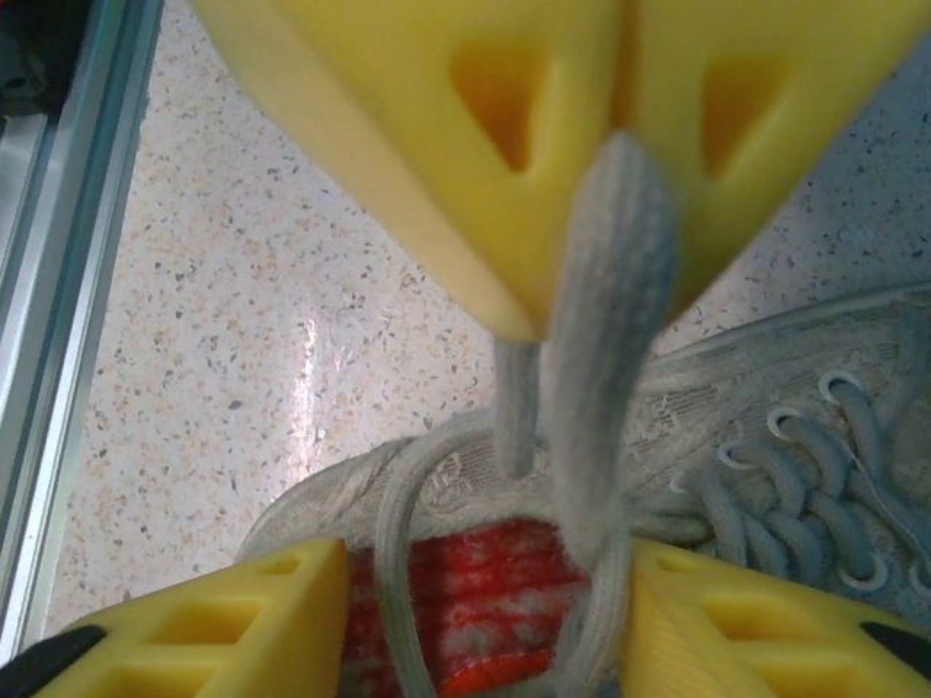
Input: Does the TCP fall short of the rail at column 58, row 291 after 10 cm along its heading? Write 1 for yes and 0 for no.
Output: 1
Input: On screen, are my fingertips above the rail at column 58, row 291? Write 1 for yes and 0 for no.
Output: 0
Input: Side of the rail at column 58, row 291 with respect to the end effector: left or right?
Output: left
